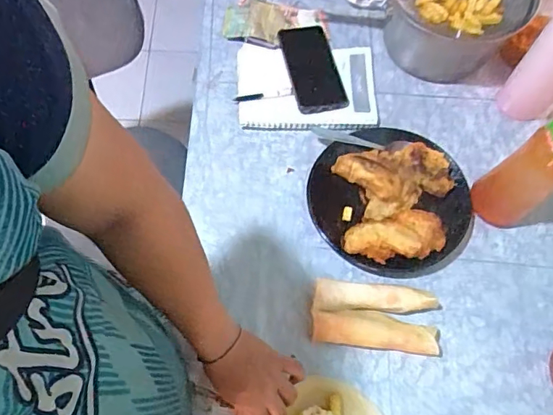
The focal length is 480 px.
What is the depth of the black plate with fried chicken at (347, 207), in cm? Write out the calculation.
Endpoints: (306, 202), (471, 203)
Physical span ≈ 22.7 cm
Span in the image = √((471 - 306)² + (203 - 202)²) = 165 px
Depth = focal length · physical span / span in the image = 480 · 22.7 / 165 = 66.0 cm
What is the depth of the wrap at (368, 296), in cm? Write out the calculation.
Endpoints: (312, 294), (438, 301)
Physical span ≈ 16.7 cm
Span in the image = √((438 - 312)² + (301 - 294)²) = 126 px
Depth = focal length · physical span / span in the image = 480 · 16.7 / 126 = 63.6 cm
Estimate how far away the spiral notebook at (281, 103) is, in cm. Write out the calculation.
Endpoints: (236, 87), (374, 87)
Physical span ≈ 21.4 cm
Span in the image = 374 - 236 = 138 px
Depth = focal length · physical span / span in the image = 480 · 21.4 / 138 = 74.4 cm
